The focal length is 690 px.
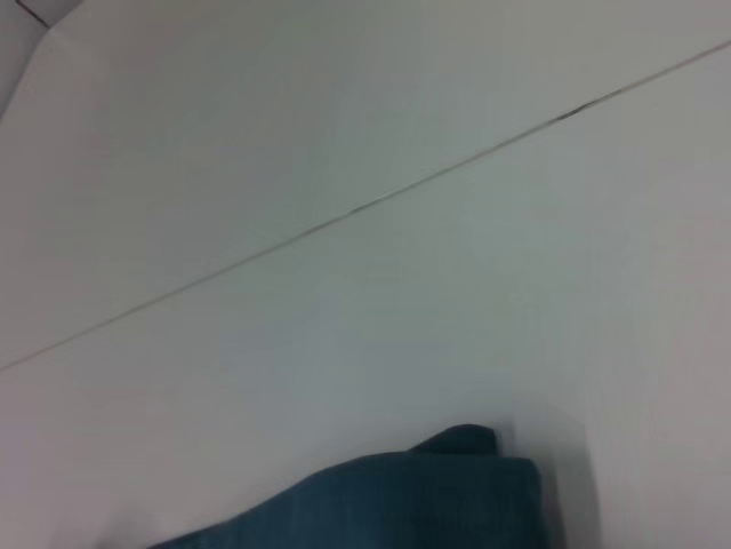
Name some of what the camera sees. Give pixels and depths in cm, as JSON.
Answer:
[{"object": "shirt", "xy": [457, 482], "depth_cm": 20.4}]

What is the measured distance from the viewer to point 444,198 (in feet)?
1.04

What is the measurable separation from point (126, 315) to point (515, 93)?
0.904ft

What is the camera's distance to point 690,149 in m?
0.25

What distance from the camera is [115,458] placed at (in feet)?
1.21

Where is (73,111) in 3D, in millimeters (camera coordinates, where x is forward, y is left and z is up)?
(724, 309, 171)

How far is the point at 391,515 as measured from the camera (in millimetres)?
205

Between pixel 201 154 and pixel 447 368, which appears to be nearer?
pixel 447 368

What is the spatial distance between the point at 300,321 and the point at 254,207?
10.8 centimetres

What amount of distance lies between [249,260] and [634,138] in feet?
0.70

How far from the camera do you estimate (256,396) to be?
327 mm

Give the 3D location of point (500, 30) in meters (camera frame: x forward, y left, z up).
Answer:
(0.354, -0.066, 0.125)

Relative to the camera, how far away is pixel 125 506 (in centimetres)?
34.5

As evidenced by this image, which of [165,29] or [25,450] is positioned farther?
[165,29]

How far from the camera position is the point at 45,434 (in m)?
0.43

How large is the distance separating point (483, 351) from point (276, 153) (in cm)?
22.2

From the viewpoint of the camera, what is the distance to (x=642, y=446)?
20.8 cm

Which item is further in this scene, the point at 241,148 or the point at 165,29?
the point at 165,29
